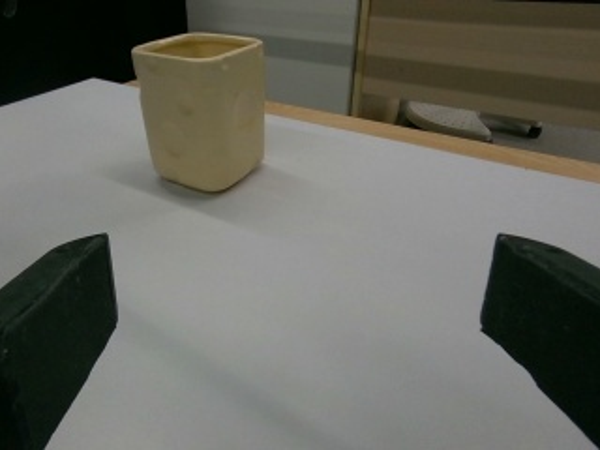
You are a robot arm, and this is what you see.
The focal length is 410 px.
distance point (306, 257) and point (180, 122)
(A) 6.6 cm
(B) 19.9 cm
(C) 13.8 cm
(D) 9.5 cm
C

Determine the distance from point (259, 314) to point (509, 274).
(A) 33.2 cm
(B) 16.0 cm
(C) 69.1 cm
B

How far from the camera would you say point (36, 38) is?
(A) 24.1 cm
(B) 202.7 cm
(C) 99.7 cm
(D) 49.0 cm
C

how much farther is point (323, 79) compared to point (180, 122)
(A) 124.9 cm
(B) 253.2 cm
A

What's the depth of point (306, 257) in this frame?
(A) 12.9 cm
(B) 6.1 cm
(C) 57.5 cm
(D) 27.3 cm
D

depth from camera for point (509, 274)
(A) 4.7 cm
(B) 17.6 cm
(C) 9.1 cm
C

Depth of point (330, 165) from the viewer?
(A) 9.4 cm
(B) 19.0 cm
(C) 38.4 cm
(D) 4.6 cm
C

